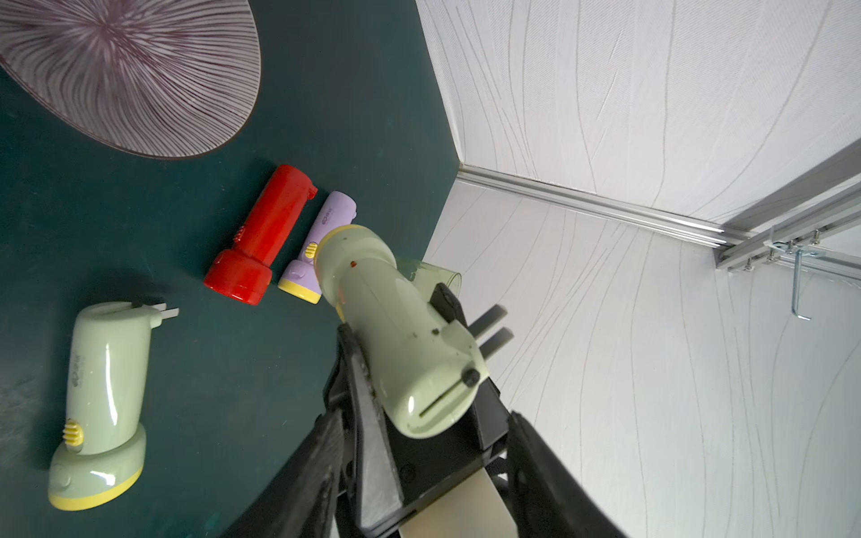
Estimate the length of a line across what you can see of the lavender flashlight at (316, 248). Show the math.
Physical span ≈ 11.8 cm
Opposite edges: (296, 296), (341, 192)
Apparent span = sqrt((341 - 296)^2 + (296 - 192)^2) = 113 px
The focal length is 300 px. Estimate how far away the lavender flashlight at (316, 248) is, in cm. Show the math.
Depth = focal length * physical span / apparent span = 300 * 11.8 / 113 = 31.3 cm
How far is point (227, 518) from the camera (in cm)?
36.7
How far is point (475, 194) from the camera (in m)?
0.760
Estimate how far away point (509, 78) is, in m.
0.474
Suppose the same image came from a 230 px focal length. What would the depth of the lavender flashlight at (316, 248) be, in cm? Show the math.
Depth = focal length * physical span / apparent span = 230 * 11.8 / 113 = 24.0 cm
